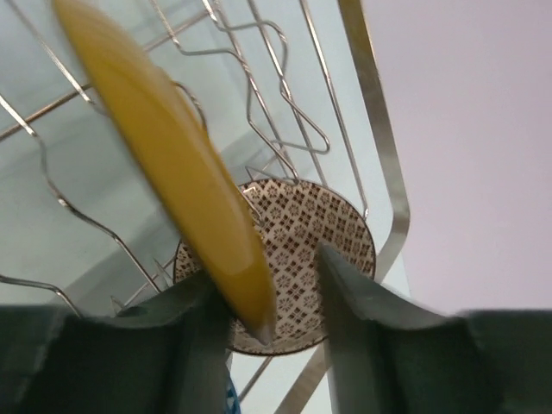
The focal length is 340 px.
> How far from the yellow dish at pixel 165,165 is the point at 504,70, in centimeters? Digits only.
30.1
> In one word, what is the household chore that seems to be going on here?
Dishes
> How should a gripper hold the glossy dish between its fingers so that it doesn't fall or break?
Grip it firmly but gently by its rim and keep it steady until it is supported.
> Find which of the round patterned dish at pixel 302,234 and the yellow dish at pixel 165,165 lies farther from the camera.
round patterned dish
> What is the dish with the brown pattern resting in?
A wire rack
